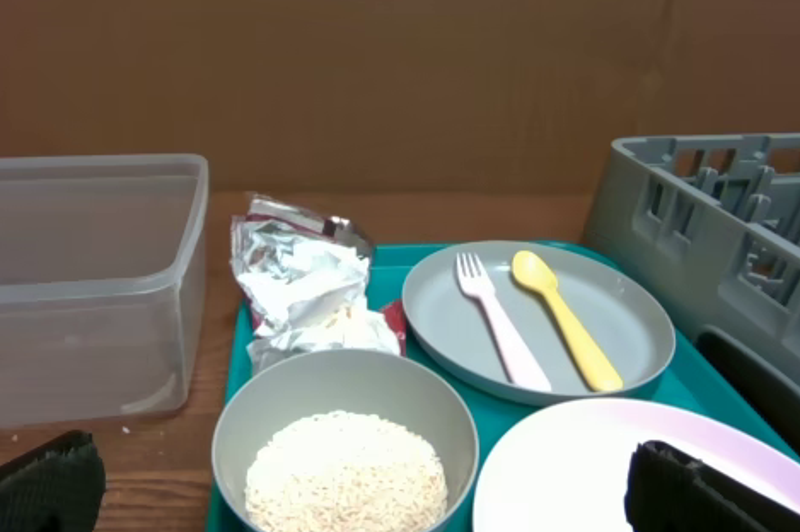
(1) Hey, the gripper's getting a bit close to the foil wrapper — which way should it scoot sideways to line up?
Solution: Left
(2) how far and which way, in camera directions (left/right, up/down, forward/back), is the bowl at x=352, y=381 from the foil wrapper at x=302, y=253?
Solution: Right 3.7 centimetres / down 7.2 centimetres / back 8.5 centimetres
